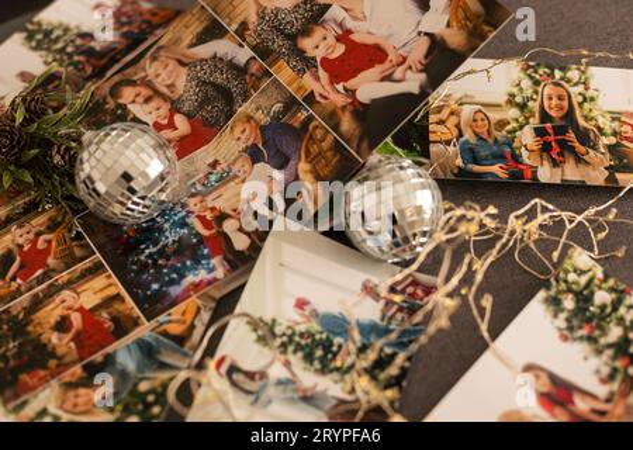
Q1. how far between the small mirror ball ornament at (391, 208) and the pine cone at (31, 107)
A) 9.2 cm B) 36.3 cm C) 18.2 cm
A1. C) 18.2 cm

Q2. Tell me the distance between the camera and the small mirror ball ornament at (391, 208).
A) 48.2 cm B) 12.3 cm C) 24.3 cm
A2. A) 48.2 cm

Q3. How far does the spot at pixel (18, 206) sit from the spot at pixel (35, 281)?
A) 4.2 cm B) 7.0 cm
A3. A) 4.2 cm

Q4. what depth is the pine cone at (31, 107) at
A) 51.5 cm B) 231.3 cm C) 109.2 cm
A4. A) 51.5 cm

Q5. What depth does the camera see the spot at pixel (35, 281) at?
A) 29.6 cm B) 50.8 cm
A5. B) 50.8 cm

